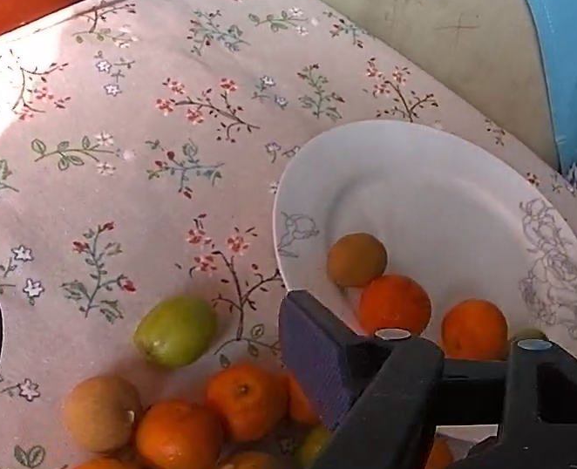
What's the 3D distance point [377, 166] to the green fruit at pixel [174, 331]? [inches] My estimate is 6.9 inches.
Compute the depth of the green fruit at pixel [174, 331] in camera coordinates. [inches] Around 9.8 inches.
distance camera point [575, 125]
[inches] Its depth is about 16.7 inches.
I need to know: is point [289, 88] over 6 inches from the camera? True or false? True.
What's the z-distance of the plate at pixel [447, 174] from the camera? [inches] Close to 15.4 inches.
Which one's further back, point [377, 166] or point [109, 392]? Point [377, 166], it's more distant.
